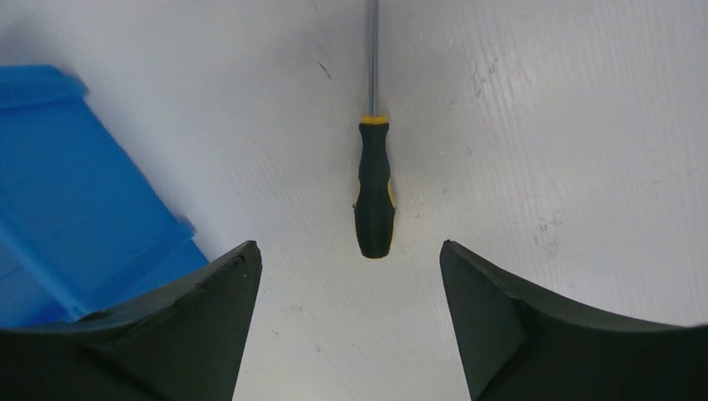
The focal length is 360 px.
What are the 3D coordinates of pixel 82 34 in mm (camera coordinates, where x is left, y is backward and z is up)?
(198, -259, 123)

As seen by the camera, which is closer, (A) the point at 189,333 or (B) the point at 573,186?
(A) the point at 189,333

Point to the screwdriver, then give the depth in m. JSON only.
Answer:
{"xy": [374, 191], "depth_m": 0.248}

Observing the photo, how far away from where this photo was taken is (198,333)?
0.292ft

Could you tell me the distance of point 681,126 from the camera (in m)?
0.215

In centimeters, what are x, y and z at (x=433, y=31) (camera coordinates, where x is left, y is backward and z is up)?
(-4.8, -21.9, 10.5)

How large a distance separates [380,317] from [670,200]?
0.225 m

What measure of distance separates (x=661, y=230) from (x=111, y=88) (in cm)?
40.9

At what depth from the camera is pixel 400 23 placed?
22.1cm

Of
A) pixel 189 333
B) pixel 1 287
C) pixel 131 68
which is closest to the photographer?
pixel 189 333

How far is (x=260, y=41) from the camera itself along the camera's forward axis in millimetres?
239

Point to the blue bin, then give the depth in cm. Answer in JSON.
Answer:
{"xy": [74, 191], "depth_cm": 24.1}

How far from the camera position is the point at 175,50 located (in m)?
0.252

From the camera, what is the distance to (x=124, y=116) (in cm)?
27.9

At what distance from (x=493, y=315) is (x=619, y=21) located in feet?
0.666

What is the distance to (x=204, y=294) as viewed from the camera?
9.3 cm

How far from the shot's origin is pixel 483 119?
0.767 feet

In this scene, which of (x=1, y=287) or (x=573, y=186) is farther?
(x=1, y=287)

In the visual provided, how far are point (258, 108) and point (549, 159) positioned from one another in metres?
0.203
